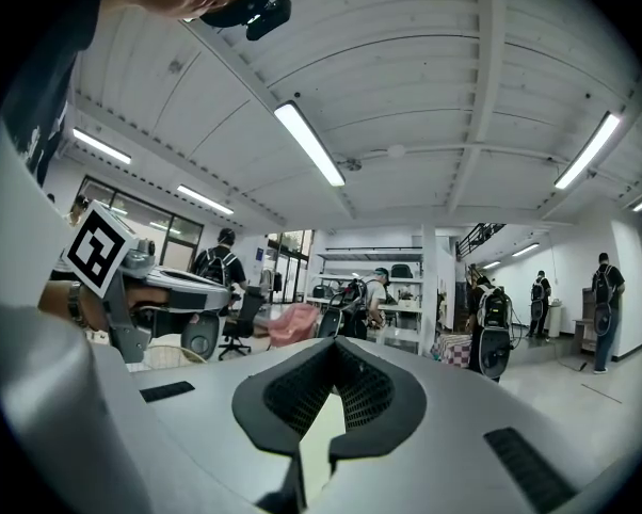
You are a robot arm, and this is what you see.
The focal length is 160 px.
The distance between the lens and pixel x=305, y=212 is 363.2 cm.
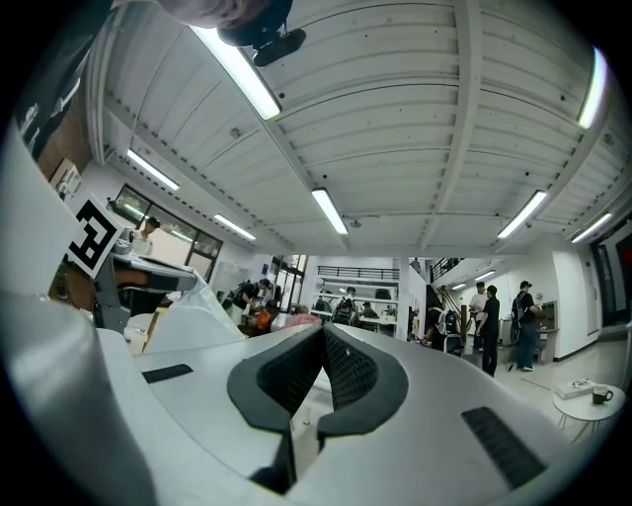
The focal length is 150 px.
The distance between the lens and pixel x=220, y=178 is 220.8 cm.
